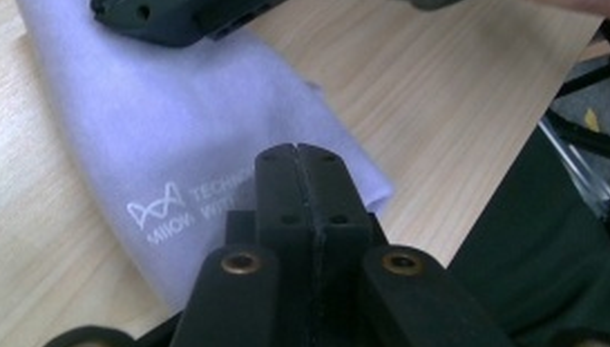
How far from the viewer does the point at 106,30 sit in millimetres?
94

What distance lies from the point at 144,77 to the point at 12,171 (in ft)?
0.145

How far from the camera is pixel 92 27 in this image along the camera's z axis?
0.093m

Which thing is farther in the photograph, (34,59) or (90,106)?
(34,59)

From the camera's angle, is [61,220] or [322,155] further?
[61,220]

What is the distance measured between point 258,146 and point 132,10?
39 mm

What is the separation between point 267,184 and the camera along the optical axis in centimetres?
8.0

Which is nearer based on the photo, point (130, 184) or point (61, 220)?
point (130, 184)

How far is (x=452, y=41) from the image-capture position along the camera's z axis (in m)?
0.194

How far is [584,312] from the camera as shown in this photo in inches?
10.78

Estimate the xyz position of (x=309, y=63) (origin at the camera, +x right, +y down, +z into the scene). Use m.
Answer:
(0.001, -0.036, 0.158)

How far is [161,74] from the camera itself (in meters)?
0.098

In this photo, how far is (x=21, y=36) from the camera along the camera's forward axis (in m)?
0.114

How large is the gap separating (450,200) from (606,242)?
0.168 metres

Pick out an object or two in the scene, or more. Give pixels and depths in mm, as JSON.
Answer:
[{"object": "cloth", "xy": [202, 124], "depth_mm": 99}]

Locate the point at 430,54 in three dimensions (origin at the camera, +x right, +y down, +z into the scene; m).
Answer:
(0.046, -0.045, 0.187)

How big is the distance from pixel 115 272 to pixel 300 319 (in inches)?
2.67

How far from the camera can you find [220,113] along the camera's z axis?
0.337 feet
